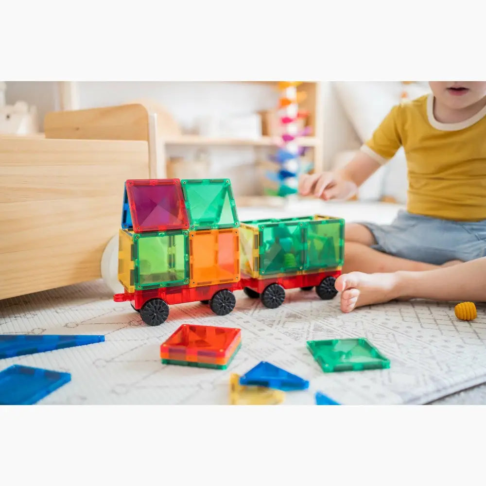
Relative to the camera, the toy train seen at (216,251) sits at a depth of 1119 mm.
